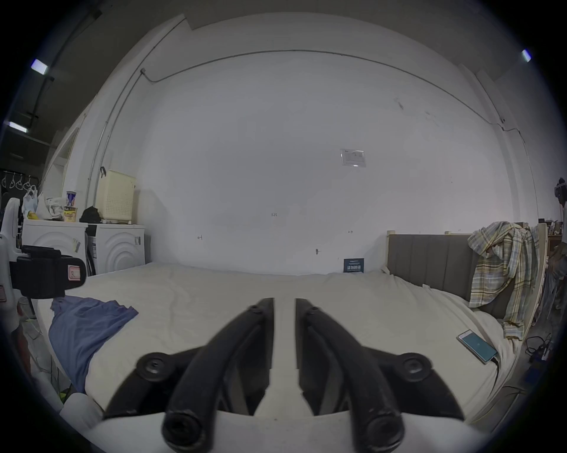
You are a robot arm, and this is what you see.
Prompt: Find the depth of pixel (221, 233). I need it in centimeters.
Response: 131.6 cm

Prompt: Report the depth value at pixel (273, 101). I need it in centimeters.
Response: 134.6 cm

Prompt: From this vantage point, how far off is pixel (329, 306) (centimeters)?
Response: 64.6 cm

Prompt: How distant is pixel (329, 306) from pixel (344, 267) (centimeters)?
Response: 67.1 cm

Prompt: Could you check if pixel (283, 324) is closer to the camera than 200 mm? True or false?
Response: false

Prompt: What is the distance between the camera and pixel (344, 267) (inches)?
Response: 49.2 in

